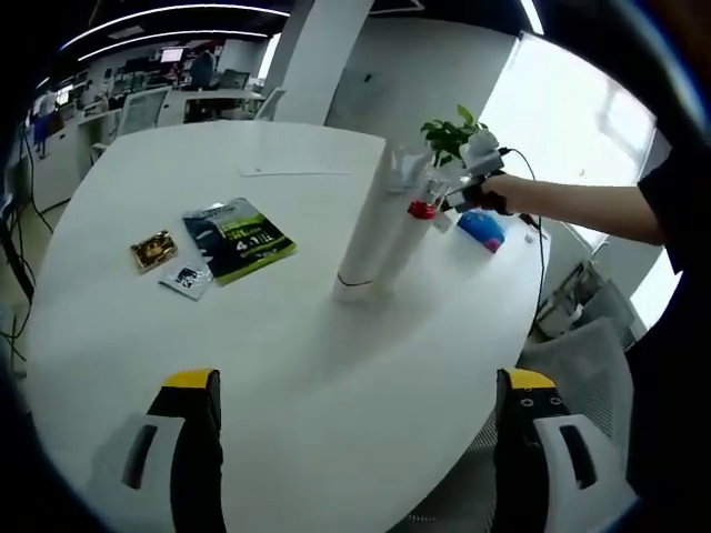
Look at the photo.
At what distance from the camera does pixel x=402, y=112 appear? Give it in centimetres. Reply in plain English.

Pixel x=402, y=112 sits 250.8 cm from the camera.

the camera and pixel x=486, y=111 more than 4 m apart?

no

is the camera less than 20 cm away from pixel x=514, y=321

no

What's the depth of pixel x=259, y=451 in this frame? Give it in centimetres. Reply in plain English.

The camera is separated from pixel x=259, y=451 by 12.8 cm.

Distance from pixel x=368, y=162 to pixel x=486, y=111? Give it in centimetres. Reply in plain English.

The vector from pixel x=486, y=111 to pixel x=368, y=162 has a length of 217.7 cm.

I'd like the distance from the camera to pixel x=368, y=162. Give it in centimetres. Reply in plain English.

Pixel x=368, y=162 has a depth from the camera of 74.1 cm.

